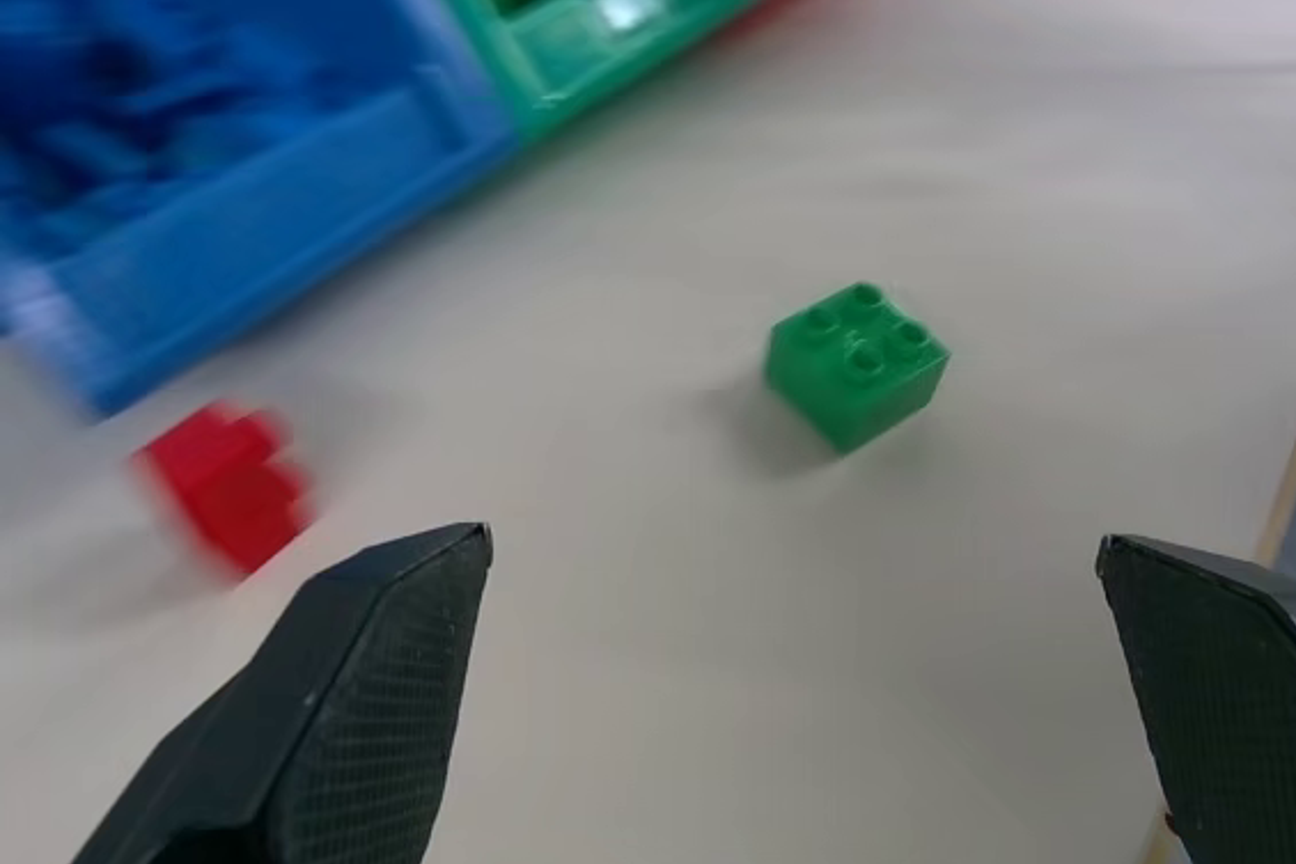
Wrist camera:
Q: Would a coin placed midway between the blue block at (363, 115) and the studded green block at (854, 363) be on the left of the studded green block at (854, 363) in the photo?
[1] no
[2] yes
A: [2]
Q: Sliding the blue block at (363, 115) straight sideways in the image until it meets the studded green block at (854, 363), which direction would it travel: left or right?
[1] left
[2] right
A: [2]
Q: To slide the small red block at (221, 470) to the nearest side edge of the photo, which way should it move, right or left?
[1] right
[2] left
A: [2]
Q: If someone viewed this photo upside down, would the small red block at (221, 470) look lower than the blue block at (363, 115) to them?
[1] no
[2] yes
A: [1]
